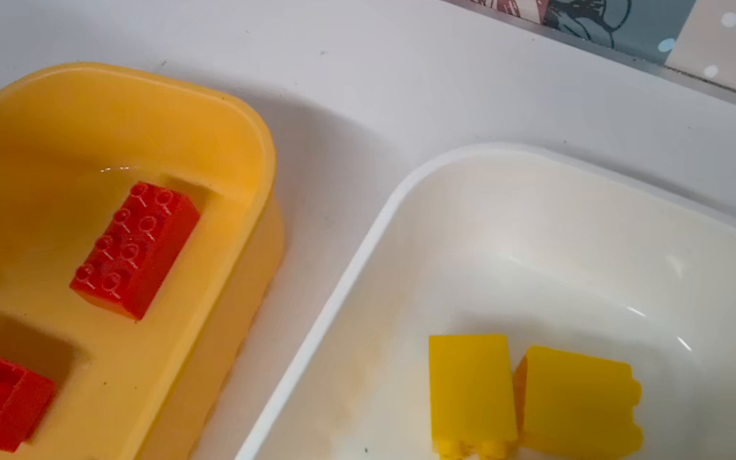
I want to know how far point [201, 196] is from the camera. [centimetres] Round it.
I'd estimate 28 centimetres.
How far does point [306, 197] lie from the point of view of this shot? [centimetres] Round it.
The camera is 28 centimetres from point [306, 197].
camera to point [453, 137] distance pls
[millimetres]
Looks like 292 millimetres.
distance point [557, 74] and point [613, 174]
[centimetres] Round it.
It comes to 14 centimetres.
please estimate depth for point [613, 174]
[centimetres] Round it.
Its depth is about 19 centimetres.
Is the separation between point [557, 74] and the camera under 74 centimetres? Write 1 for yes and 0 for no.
1
